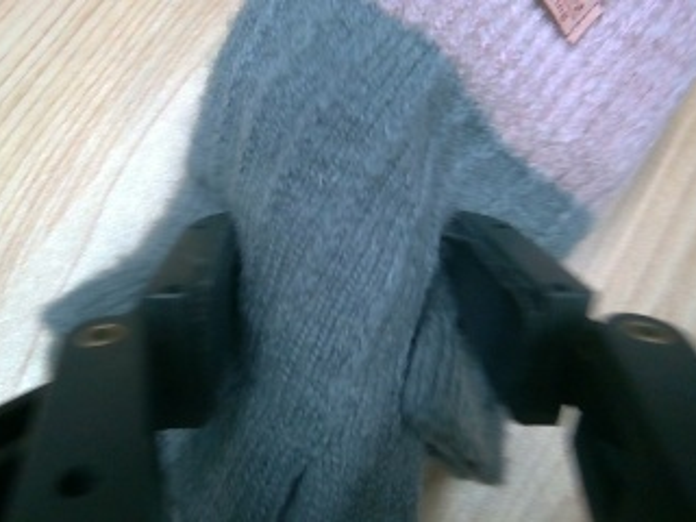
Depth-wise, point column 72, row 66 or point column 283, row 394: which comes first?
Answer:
Point column 283, row 394
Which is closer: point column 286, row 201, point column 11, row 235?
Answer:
Point column 286, row 201
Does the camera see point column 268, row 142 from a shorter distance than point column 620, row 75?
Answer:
Yep
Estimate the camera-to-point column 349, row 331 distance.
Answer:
86 millimetres
